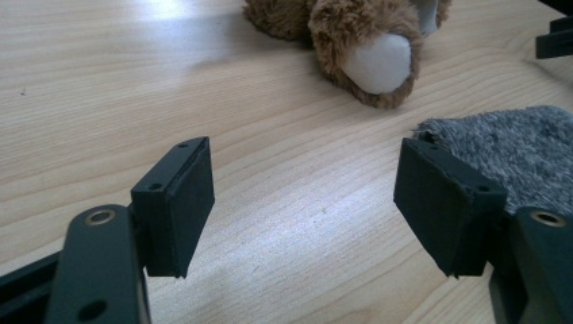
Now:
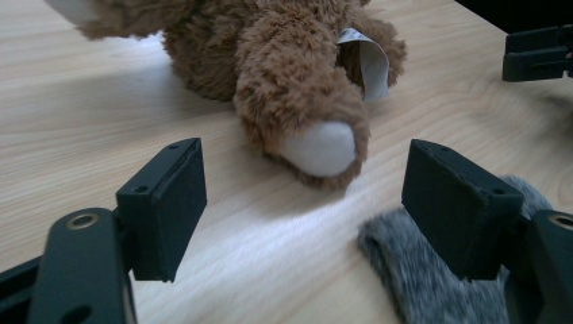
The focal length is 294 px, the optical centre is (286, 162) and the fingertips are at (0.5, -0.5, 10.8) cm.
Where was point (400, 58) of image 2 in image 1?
[446, 3]
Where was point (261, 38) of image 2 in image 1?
out of view
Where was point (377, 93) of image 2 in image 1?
[426, 29]
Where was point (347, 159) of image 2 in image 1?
[403, 74]
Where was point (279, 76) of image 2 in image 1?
out of view
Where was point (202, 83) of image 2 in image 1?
[274, 20]
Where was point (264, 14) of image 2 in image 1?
out of view
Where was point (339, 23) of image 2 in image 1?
out of view
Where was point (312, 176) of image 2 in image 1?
[370, 93]
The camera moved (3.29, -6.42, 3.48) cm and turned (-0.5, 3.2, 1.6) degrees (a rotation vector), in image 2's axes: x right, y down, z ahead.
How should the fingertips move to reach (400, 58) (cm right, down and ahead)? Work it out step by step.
In image 1: (446, 3)
Lens distortion: small
With the camera's turn undone = (446, 3) rotated by (0.5, -3.2, -1.6) degrees = (422, 0)
Parallax in y = 0 - 58 = -58 px
Pixels from centre = 0 - 162 = -162 px
Depth = (focal length * move down - pixels from centre * move ahead) / parallax = (294 * (-6.42) - (-162) * 3.48) / (-58) = (-1887.48 - (-563.76)) / (-58) = -1323.72 / (-58) = 22.8 cm
Right of the camera = (x - centre x) * depth / focal length = (400 - 286) * 22.8 / 294 = 8.8 cm
Down from the camera = (y - centre y) * depth / focal length = (58 - 162) * 22.8 / 294 = -8.1 cm
Offset = (right, down, depth) - fingertips = (8.8, -8.1, 22.8) - (0.5, -0.5, 10.8) = (8.3, -7.6, 12.0) cm
If I closed now, would that point be between the fingertips? no
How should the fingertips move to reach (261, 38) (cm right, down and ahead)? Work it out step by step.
In image 1: out of view, so can't triangulate
Estimated depth ≈ 16.4 cm
Right of the camera = (x - centre x) * depth / focal length = (261 - 286) * 16.4 / 294 = -1.4 cm
Down from the camera = (y - centre y) * depth / focal length = (38 - 162) * 16.4 / 294 = -6.9 cm
Offset = (right, down, depth) - fingertips = (-1.4, -6.9, 16.4) - (0.5, -0.5, 10.8) = (-1.9, -6.4, 5.6) cm
If I closed now, would that point be between the fingertips? no
